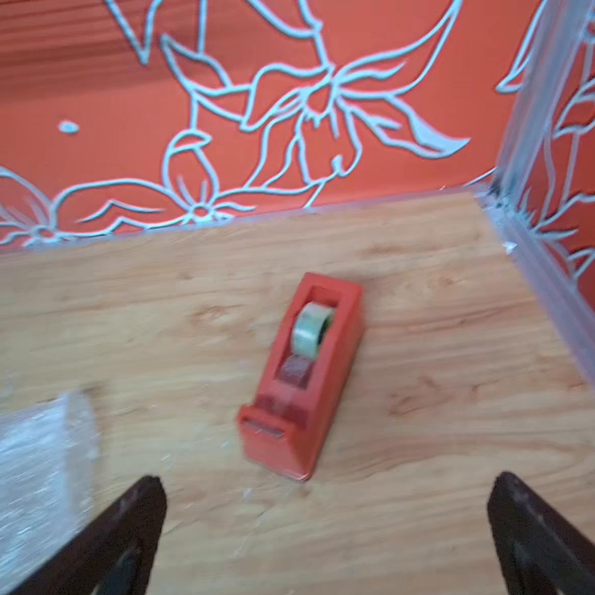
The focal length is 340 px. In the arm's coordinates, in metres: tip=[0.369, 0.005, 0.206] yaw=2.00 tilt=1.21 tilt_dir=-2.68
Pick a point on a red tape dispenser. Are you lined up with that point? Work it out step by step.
Red tape dispenser: at (305, 369)
Going straight down, the gripper lands at: (355, 580)
Gap right in the image ~ -0.032 m
Gap up in the image ~ 0.119 m
Image right, in the arm's axes = (cos(yaw), sin(yaw)) = (cos(2.00), sin(2.00)) = (-0.416, 0.909)
Image up, in the arm's axes = (-sin(yaw), cos(yaw)) = (-0.909, -0.416)
Move = gap right * image right + gap up * image up = -0.032 * (-0.416, 0.909) + 0.119 * (-0.909, -0.416) = (-0.095, -0.079) m
Goal = tip + move = (0.369, 0.005) + (-0.095, -0.079) = (0.274, -0.074) m
Distance to move = sqrt((-0.095)**2 + (-0.079)**2) = 0.124 m
Lined up (within 0.02 m)? 0.124 >= 0.02, so no
